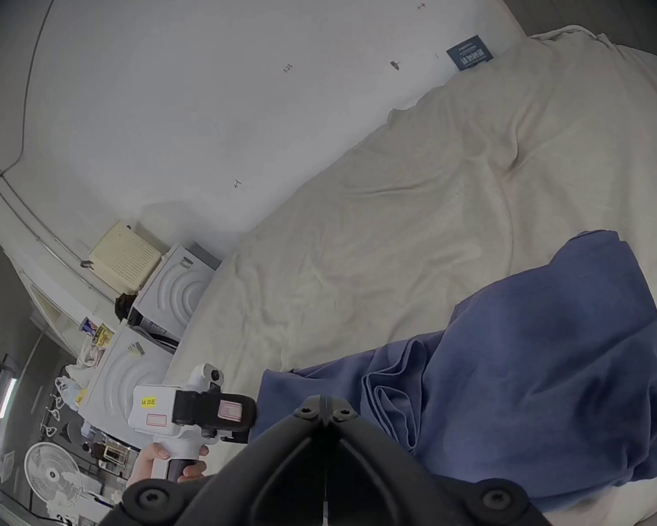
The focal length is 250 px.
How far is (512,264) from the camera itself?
0.638 ft

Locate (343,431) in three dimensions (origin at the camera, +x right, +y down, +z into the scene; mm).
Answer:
(5, 57, 71)

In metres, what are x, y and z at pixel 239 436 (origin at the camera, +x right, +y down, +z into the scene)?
(-0.097, 0.186, 0.214)

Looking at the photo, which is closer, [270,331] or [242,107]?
[270,331]

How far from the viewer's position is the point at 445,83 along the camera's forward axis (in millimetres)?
740

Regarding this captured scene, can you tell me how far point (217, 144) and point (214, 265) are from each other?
94.3 centimetres

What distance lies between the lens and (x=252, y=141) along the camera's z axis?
1.106m

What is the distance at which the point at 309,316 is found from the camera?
389 mm

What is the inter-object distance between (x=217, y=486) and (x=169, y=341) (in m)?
1.512

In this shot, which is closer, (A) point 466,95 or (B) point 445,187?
(B) point 445,187

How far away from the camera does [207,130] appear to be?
1071 mm

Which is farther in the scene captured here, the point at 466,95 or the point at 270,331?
the point at 466,95

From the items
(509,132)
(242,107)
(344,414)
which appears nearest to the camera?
(344,414)

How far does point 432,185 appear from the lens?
35.7cm

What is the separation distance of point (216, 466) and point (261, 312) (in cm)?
33.9

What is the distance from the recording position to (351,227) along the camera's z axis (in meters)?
0.476

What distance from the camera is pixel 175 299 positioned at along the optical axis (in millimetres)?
1282

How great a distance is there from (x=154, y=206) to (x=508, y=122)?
6.246 ft

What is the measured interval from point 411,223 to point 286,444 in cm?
33.4

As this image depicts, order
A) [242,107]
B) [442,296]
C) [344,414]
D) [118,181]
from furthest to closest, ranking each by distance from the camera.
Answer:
1. [118,181]
2. [242,107]
3. [442,296]
4. [344,414]

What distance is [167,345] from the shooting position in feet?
3.857

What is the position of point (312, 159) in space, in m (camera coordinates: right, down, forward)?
(-0.072, -0.497, 1.136)

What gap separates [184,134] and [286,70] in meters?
0.644
